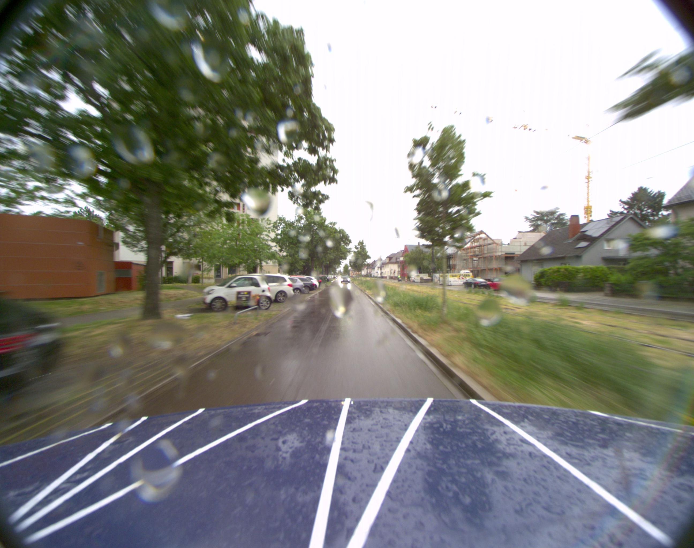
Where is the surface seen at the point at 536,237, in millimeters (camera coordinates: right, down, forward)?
(34788, -7223, 44983)

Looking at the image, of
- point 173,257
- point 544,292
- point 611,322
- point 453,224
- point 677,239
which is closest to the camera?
point 453,224

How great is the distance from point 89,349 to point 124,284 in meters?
16.4

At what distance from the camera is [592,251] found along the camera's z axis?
83.1 feet

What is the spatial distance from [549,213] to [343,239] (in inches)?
2528

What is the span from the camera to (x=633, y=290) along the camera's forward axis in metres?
17.8

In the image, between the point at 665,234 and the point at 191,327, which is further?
the point at 665,234

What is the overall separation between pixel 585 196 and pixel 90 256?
3041 inches

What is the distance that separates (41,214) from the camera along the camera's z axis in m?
15.1

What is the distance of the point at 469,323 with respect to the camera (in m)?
7.69

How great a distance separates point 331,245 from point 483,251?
97.3ft

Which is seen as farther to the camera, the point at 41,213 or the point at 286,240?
the point at 286,240

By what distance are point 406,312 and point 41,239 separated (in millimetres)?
15078

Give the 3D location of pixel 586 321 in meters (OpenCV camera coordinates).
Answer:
(8.91, 1.67, 9.11)

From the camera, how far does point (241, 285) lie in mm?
10351

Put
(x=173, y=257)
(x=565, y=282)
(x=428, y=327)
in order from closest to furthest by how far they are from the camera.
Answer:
(x=428, y=327), (x=565, y=282), (x=173, y=257)

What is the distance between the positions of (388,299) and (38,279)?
1515 centimetres

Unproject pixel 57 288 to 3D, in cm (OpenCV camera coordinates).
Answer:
(-1217, 49, 1022)

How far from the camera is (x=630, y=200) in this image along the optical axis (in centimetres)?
5569

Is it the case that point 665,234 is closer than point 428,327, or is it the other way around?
point 428,327

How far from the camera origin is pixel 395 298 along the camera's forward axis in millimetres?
12833

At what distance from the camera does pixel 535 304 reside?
44.5 ft

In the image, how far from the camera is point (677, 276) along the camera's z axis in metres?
15.3
